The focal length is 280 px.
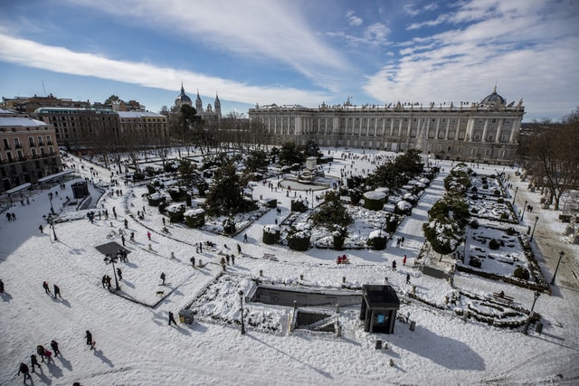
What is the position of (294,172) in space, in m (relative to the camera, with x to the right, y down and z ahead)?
(0.93, -3.91, 51.97)

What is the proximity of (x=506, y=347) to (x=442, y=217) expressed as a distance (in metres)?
9.59

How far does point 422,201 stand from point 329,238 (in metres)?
18.6

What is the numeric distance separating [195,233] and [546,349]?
24377 mm

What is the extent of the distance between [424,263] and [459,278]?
226 centimetres

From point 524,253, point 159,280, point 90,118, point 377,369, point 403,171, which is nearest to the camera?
point 377,369

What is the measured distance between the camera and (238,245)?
2170cm

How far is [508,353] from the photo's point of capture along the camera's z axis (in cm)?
1311

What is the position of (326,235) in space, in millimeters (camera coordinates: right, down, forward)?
(3278, 3804, 24766)

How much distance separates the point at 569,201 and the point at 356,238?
25.6 m

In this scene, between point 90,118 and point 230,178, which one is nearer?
point 230,178

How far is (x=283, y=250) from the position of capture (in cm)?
2222

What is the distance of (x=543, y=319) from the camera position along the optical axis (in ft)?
50.1

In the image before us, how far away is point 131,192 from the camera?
38219 mm

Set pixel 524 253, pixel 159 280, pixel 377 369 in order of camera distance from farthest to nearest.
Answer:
pixel 524 253 → pixel 159 280 → pixel 377 369

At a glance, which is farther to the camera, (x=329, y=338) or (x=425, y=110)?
(x=425, y=110)

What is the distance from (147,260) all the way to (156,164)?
44383mm

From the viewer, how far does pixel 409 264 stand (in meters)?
20.3

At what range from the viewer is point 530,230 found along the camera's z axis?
89.0 feet

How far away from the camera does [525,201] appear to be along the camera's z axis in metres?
36.4

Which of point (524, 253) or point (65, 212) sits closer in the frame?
point (524, 253)

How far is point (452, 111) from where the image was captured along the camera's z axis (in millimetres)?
74375

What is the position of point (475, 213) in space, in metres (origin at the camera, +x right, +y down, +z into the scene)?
(20.96, 2.35, 31.20)
